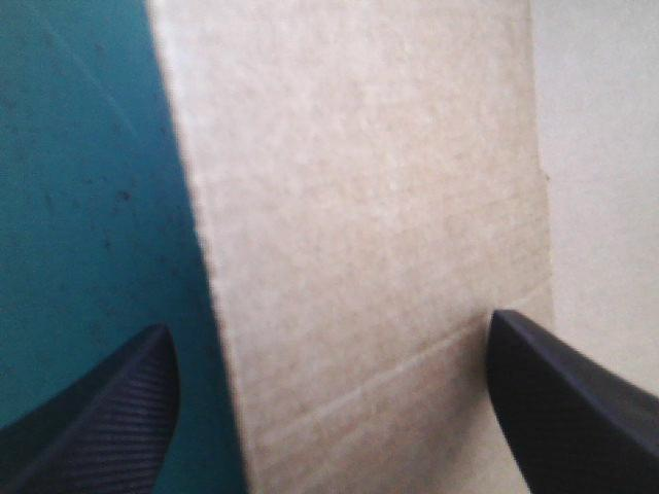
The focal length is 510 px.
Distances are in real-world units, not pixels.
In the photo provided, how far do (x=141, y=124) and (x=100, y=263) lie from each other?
55 mm

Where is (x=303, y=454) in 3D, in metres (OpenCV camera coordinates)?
(-0.004, 0.040, 0.089)

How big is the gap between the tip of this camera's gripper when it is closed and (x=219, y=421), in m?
0.104

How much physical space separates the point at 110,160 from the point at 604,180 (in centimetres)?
18.5

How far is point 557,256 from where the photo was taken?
0.653ft

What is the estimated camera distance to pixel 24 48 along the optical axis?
0.181 m

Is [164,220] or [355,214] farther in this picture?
[164,220]

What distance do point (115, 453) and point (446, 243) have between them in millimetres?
76

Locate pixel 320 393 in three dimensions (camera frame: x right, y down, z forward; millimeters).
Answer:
(-1, 31, 90)

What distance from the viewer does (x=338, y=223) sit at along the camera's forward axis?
0.299 ft

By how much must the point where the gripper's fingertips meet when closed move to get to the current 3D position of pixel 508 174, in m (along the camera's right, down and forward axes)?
(0.046, -0.044, 0.013)

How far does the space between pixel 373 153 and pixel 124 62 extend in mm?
125

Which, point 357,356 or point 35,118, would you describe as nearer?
point 357,356

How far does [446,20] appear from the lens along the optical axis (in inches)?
4.44

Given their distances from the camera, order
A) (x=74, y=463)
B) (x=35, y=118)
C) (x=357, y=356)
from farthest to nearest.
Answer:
(x=35, y=118), (x=357, y=356), (x=74, y=463)

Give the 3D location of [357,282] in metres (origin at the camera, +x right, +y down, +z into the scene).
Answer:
(0.006, 0.011, 0.095)

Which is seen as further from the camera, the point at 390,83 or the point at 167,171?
the point at 167,171

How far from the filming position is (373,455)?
0.100 metres

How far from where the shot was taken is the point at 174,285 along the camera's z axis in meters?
0.194

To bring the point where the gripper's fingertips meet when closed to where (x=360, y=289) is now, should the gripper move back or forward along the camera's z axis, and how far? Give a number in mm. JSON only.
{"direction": "back", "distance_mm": 25}

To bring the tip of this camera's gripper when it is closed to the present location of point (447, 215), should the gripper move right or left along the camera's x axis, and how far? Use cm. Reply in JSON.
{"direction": "right", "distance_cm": 2.6}

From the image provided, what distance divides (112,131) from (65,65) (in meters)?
0.027

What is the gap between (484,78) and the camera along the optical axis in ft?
0.409

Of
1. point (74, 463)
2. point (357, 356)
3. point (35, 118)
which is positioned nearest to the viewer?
point (74, 463)

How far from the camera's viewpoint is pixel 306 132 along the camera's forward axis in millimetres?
86

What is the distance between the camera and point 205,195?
0.074 metres

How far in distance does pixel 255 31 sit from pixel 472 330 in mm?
82
